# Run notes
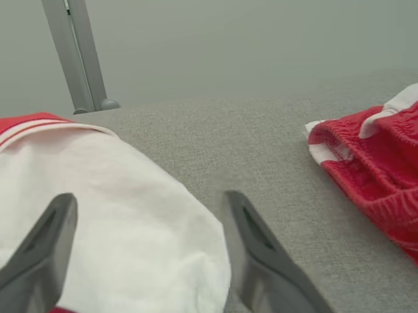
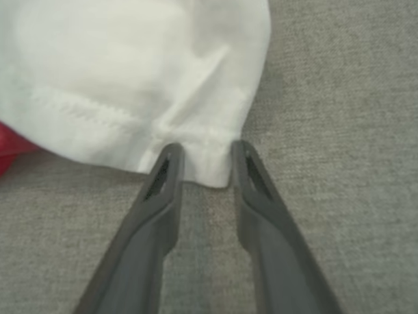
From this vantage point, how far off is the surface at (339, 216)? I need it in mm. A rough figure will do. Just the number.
97
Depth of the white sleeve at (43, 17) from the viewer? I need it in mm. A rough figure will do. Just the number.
95
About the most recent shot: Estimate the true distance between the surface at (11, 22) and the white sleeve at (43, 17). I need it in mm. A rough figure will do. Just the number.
9
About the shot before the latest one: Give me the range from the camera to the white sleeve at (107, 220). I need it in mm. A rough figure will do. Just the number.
170
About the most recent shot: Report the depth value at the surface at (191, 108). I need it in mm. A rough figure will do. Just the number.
100
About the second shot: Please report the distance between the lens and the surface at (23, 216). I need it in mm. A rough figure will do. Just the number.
117
